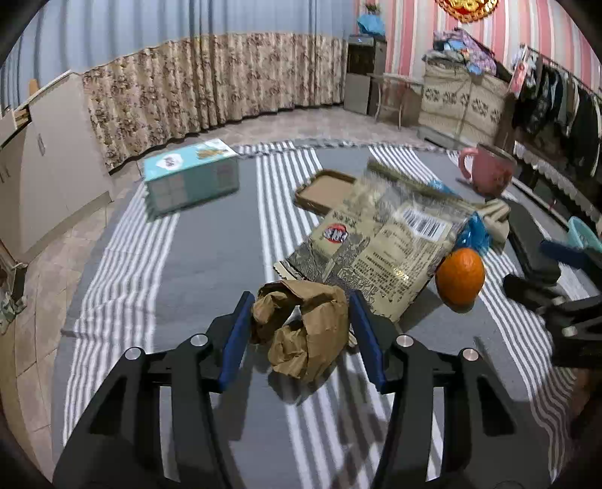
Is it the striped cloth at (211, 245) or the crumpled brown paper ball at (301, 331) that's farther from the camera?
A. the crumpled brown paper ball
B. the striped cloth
B
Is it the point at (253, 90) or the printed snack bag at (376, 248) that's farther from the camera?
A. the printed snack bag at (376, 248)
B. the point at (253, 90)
B
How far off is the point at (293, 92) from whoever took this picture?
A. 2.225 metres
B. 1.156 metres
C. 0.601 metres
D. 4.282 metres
A
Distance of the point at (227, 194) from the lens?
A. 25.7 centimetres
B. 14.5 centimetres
A
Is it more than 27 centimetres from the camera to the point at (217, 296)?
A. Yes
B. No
B
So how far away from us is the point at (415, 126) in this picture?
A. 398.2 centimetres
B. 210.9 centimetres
B
